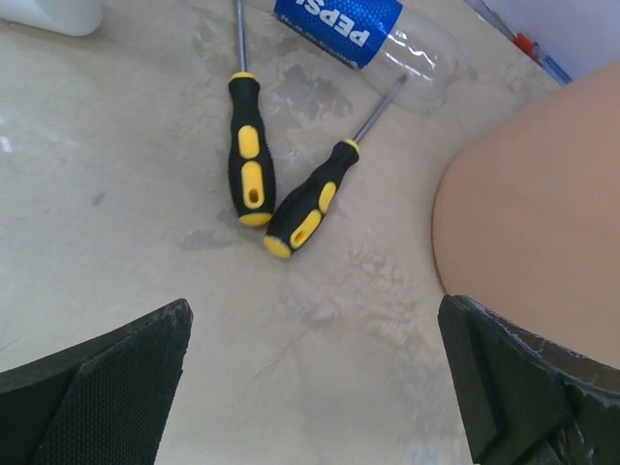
To push the white cap at x=71, y=24 closer to the blue Pepsi label at x=348, y=24, which way in the camera image should the gripper shove it, right or left? Right.
If the plastic bottle at x=376, y=34 tows the white cap at x=71, y=24 behind it, which way is the pair heading in the image, right or left? Right.
